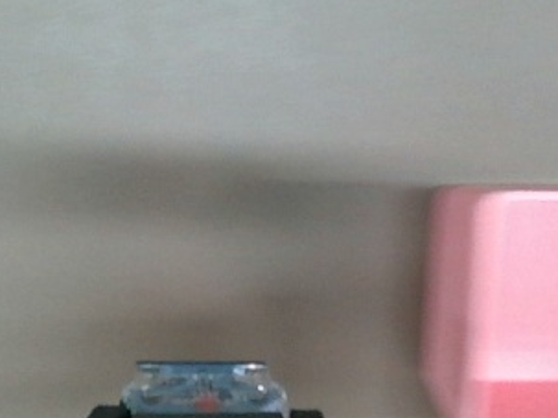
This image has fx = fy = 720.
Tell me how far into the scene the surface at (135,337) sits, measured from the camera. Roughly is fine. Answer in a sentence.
The surface at (135,337) sits about 13 in away.
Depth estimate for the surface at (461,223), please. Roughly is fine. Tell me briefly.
Depth: 12 in.
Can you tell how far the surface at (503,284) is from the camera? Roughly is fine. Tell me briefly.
About 13 in.
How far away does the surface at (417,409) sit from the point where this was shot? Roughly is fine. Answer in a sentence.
The surface at (417,409) sits about 13 in away.
